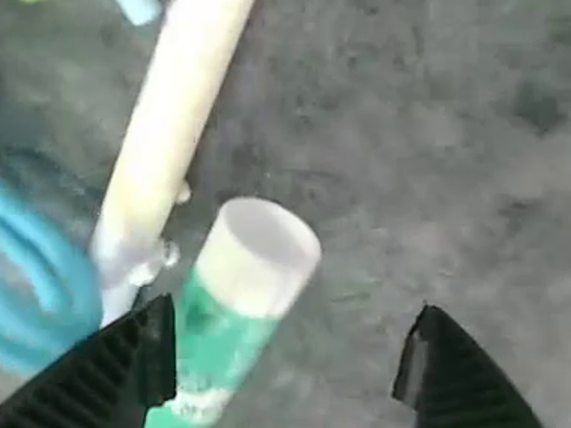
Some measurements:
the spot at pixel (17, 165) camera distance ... 12 cm
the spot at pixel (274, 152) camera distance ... 12 cm
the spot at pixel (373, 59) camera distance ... 11 cm
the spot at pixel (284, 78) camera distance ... 12 cm
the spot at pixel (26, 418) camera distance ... 9 cm
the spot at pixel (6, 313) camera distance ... 11 cm
